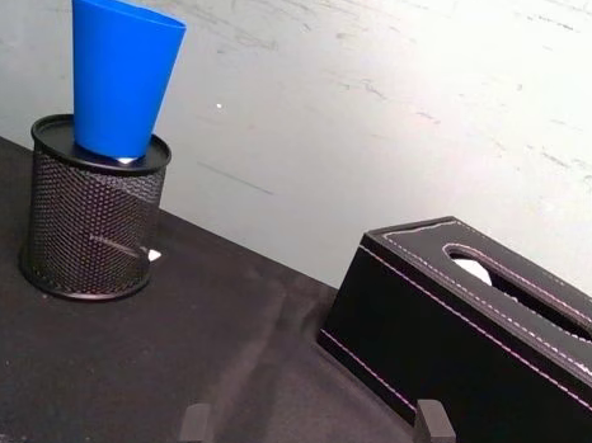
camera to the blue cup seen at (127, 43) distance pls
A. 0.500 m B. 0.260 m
B
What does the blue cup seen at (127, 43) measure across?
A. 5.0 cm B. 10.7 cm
A
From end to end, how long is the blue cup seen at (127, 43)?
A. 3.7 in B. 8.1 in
A
